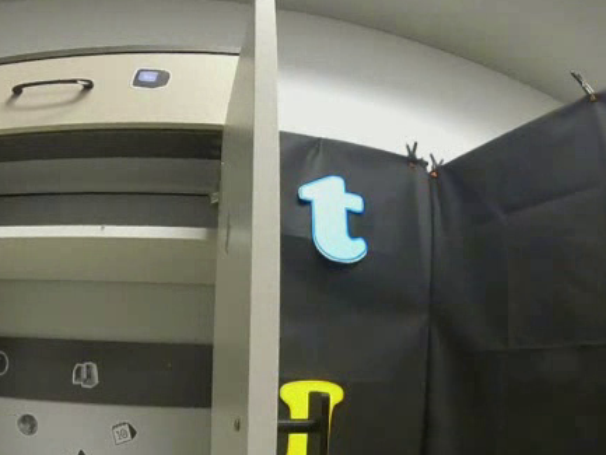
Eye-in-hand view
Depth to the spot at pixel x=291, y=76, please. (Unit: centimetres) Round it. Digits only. 179
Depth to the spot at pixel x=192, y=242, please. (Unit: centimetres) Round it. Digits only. 51
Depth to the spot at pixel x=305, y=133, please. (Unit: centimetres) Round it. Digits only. 166
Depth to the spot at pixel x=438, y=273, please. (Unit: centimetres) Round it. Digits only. 126
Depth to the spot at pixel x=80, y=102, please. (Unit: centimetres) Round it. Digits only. 51
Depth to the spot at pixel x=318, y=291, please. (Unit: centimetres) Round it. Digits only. 113
